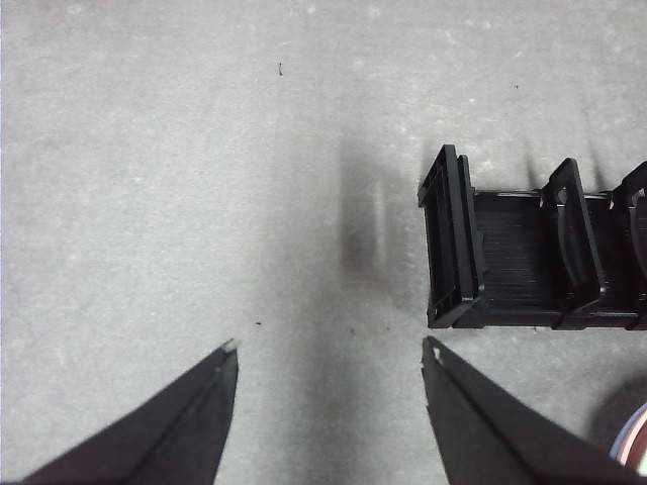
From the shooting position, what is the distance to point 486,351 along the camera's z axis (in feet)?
1.178

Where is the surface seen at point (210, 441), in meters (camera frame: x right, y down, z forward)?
(-0.026, 0.044, 0.101)

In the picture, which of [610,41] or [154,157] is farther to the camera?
[610,41]

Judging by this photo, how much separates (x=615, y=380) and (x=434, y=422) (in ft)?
1.046

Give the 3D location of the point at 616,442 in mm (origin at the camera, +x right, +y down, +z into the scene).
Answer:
(198, 138, 319)

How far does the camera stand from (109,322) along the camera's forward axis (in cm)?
35.3

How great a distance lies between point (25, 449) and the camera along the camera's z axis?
1.039ft

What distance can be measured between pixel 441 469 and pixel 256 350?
158 mm

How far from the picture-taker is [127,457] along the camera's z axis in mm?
73

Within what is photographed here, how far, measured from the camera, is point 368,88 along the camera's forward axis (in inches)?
17.92

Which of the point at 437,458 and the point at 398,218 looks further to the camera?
the point at 398,218

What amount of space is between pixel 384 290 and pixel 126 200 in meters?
0.232

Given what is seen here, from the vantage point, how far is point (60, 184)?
0.396 m

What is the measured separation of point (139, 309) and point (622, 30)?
56.9cm

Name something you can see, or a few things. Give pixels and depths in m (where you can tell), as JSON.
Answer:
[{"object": "pink plate", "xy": [637, 444]}, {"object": "black dish rack", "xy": [504, 263], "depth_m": 0.386}]

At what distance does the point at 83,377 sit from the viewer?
0.337 m

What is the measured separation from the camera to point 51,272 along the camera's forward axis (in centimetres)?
36.6
